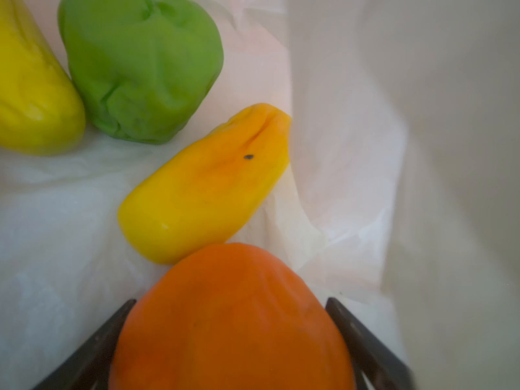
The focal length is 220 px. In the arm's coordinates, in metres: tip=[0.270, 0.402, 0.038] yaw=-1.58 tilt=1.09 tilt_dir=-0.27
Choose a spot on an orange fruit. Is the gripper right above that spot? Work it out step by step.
Orange fruit: pixel (229, 337)
Spot straight below the gripper: (227, 310)
Error right in the image ≈ -0.013 m
Error up in the image ≈ -0.008 m
Image right, in the arm's axes = (cos(yaw), sin(yaw)) = (cos(-1.58), sin(-1.58)) = (-0.009, -1.000)
Image up, in the arm's axes = (-sin(yaw), cos(yaw)) = (1.000, -0.009)
Move = error right × image right + error up × image up = -0.013 × (-0.009, -1.000) + (-0.008) × (1.000, -0.009) = (-0.008, 0.013) m
Target = tip + move = (0.270, 0.402) + (-0.008, 0.013) = (0.262, 0.415) m
Length of the move = √((-0.008)² + 0.013²) = 0.015 m
Lined up (within 0.02 m)? 0.015 < 0.02, so yes
